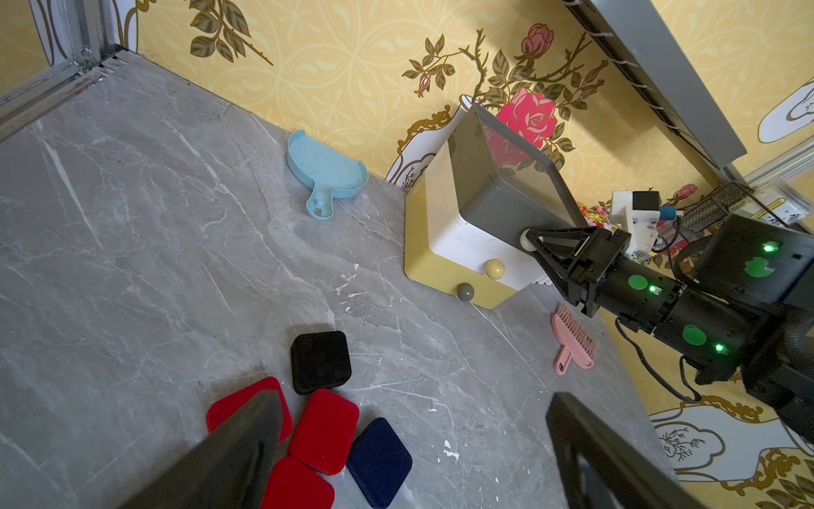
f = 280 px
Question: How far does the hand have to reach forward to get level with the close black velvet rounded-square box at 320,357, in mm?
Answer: 161 millimetres

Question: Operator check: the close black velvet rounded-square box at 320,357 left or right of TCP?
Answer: left

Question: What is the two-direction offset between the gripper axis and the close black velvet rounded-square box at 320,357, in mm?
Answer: left 96 millimetres, down 151 millimetres

